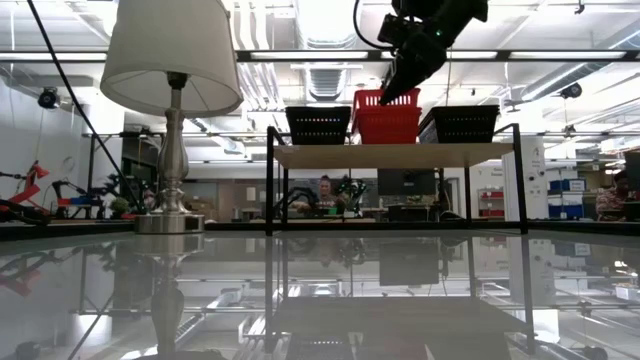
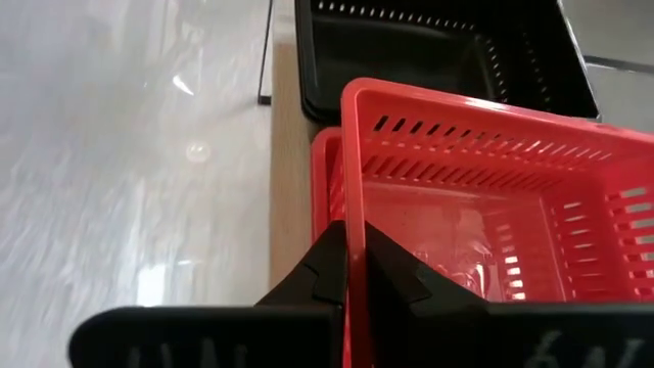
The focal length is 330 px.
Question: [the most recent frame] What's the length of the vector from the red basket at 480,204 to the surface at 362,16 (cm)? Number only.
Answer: 14.3

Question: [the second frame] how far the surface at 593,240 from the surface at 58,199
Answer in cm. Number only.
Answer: 39.1

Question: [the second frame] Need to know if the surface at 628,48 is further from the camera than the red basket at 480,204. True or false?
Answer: True

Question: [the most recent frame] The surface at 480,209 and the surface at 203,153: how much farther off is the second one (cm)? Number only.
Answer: 15.9

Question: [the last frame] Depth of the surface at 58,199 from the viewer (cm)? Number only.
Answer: 29.1

